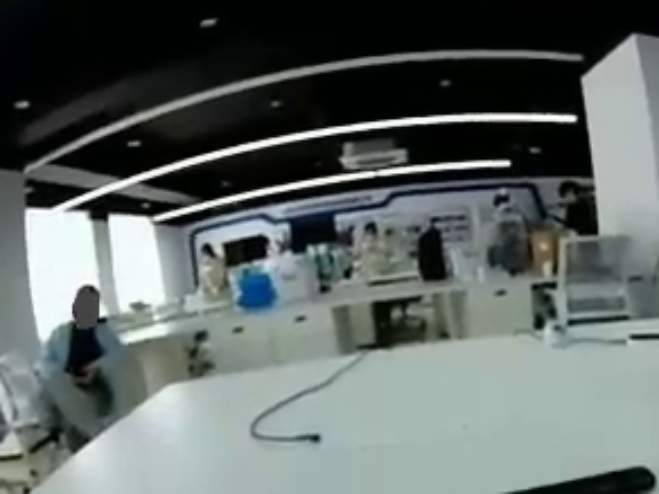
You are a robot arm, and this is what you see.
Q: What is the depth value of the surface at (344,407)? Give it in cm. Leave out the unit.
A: 75.7
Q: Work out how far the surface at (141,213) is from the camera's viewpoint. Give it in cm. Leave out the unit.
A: 576.0
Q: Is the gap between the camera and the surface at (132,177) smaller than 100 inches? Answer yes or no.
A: No.
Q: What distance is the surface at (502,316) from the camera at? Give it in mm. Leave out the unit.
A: 2654
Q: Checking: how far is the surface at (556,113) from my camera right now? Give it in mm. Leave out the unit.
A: 4776
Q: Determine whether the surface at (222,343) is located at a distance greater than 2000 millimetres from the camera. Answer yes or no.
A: Yes.
